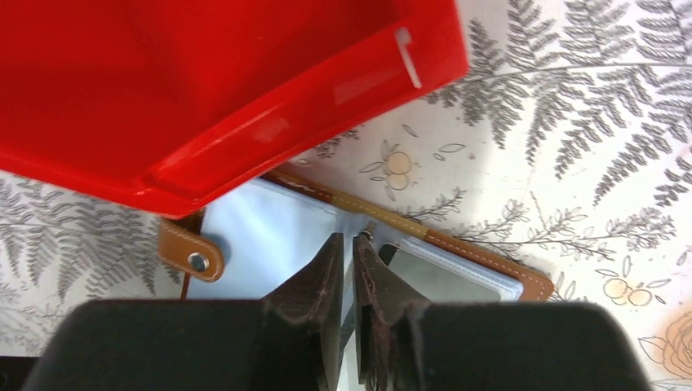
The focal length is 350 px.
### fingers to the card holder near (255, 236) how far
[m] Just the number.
0.042

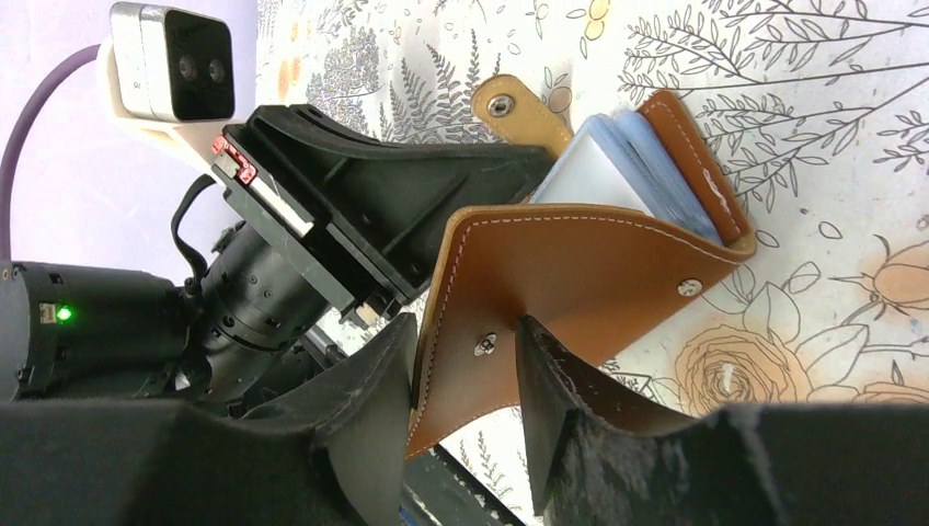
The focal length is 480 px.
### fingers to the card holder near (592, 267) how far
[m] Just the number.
0.043

